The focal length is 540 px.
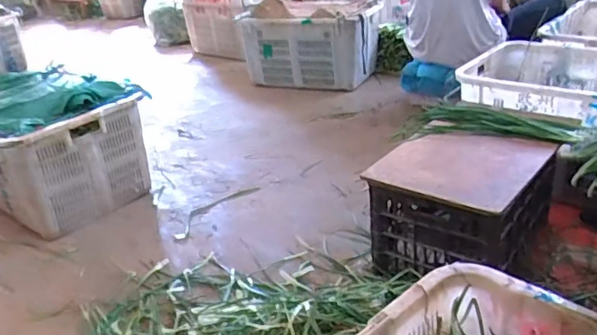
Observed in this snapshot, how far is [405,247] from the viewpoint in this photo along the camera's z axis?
128.2 cm

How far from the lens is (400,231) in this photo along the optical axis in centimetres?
127.3

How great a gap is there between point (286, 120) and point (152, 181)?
0.706 meters

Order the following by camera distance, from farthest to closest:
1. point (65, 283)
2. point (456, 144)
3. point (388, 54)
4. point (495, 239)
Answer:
point (388, 54)
point (65, 283)
point (456, 144)
point (495, 239)

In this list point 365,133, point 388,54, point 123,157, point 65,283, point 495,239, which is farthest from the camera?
point 388,54

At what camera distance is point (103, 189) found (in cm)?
174.0

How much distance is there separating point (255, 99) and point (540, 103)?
4.930 feet

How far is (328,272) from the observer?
1.398m

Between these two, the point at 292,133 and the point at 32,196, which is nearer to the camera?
the point at 32,196

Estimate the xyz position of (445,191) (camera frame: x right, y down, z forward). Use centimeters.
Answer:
(31.9, 5.2, 116.9)

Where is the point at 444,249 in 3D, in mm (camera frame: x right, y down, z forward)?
(330, 186, 1217)

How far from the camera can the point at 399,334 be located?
0.766 meters

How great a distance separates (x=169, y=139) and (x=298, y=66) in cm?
77.0

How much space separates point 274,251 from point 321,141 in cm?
74.0

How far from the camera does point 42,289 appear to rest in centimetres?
148.4

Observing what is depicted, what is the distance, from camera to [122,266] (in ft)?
5.006

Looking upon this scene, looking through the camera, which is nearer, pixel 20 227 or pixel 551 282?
pixel 551 282

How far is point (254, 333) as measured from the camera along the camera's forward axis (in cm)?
113.9

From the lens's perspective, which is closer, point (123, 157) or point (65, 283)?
point (65, 283)

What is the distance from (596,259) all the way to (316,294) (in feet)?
2.200

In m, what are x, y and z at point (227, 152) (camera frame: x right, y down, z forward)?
(-0.282, -0.060, 2.153)

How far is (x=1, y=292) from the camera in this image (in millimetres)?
1499

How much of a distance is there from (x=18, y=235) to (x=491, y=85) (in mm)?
1585
